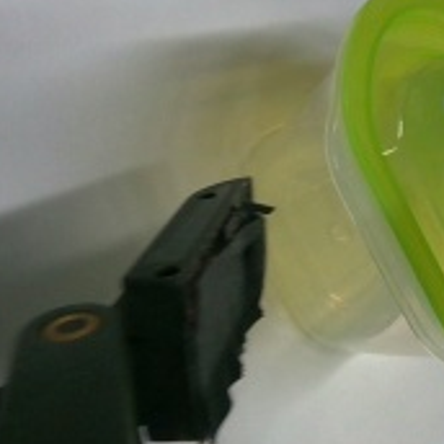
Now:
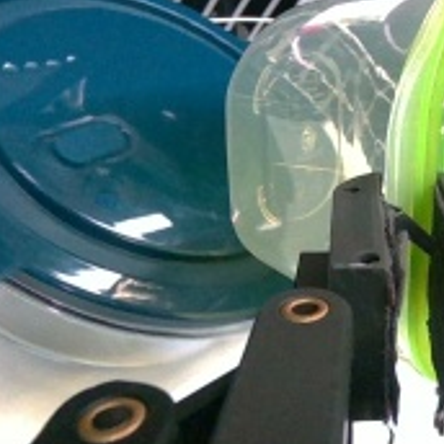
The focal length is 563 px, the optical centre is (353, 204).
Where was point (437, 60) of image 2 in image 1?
moved
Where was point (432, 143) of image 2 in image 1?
moved
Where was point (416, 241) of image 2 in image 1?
moved
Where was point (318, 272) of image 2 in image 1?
on the gripper
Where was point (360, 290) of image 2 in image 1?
on the gripper
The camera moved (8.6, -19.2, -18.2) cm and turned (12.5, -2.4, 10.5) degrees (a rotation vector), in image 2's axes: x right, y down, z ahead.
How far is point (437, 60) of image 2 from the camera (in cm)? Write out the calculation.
Match in image 1: it moved, so can't triangulate
Depth by eye ≈ 11.1 cm
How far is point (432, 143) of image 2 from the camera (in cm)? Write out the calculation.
Match in image 1: it moved, so can't triangulate
Depth by eye ≈ 11.3 cm
